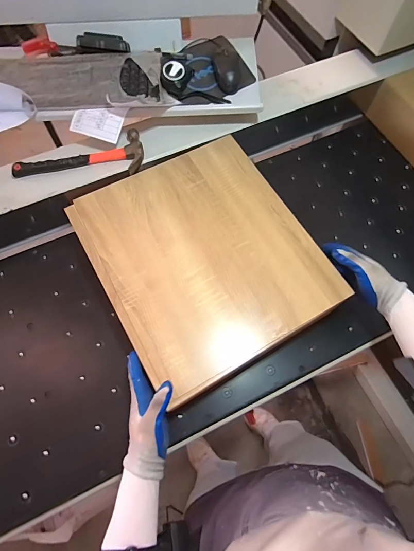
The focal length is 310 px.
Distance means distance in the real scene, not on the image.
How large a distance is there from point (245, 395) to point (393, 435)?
1.20 m

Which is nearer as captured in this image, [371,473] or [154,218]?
[154,218]

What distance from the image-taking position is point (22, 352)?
2.110ft

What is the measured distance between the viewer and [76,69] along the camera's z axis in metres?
0.67

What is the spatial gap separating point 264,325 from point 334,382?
3.842 feet

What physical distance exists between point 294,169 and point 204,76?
311mm

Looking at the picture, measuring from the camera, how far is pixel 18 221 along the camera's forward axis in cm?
74.7

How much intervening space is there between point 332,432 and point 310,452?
798mm

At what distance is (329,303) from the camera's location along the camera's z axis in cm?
57.0

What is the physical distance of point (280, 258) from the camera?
0.60 meters

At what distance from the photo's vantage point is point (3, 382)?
61.9 cm

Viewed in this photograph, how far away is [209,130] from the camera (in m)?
0.72

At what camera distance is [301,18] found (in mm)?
897

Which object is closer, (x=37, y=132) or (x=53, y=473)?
(x=53, y=473)

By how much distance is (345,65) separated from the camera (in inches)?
32.20

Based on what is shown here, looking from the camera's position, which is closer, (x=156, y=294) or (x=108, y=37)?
(x=156, y=294)

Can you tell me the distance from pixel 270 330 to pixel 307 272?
0.451ft

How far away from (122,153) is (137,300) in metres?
0.33

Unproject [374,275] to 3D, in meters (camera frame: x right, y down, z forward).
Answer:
(0.291, 0.000, 0.546)

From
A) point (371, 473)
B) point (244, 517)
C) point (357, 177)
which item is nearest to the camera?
point (244, 517)

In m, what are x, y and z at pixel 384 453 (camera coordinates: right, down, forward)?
(0.794, 0.797, 1.404)

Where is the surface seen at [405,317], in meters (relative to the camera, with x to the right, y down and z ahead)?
(0.331, 0.071, 0.523)

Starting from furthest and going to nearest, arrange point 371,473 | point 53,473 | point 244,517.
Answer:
point 371,473
point 53,473
point 244,517
